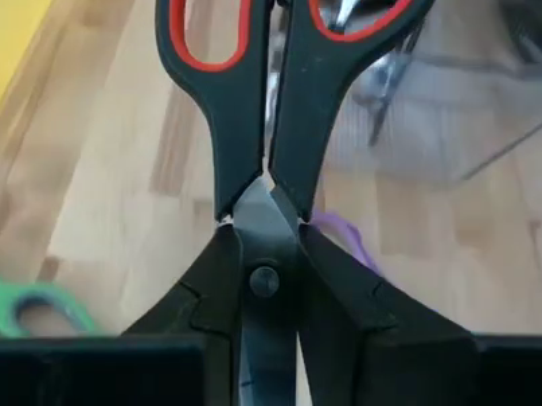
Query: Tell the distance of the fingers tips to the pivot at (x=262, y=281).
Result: 0.5 inches
